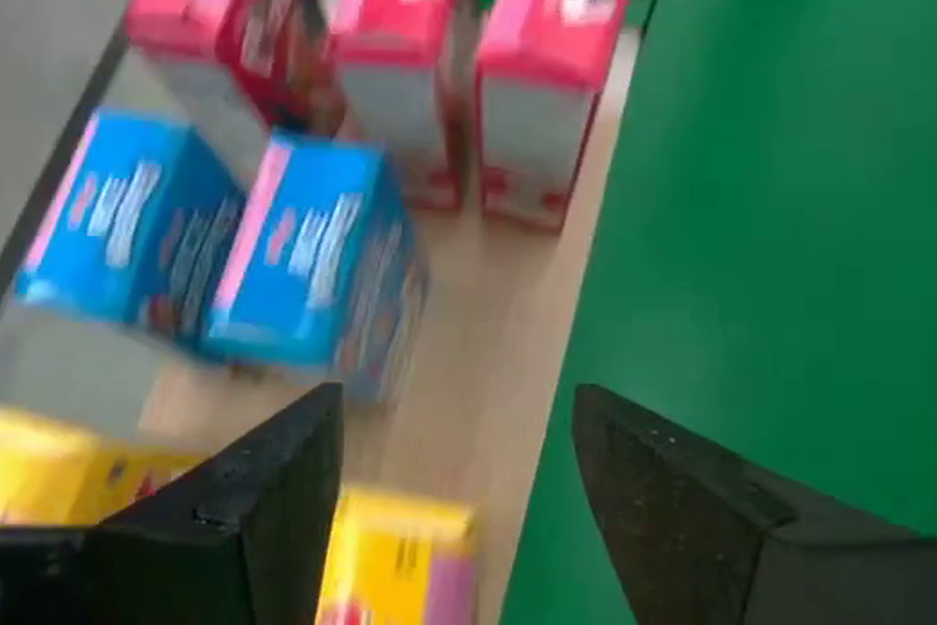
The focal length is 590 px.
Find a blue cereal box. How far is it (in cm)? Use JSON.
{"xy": [319, 299], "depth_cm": 16.9}
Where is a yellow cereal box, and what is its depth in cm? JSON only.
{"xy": [51, 474], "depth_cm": 16.4}
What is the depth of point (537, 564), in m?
0.39
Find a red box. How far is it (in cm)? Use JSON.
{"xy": [227, 31], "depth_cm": 21.4}
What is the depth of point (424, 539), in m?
0.15
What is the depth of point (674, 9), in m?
0.49
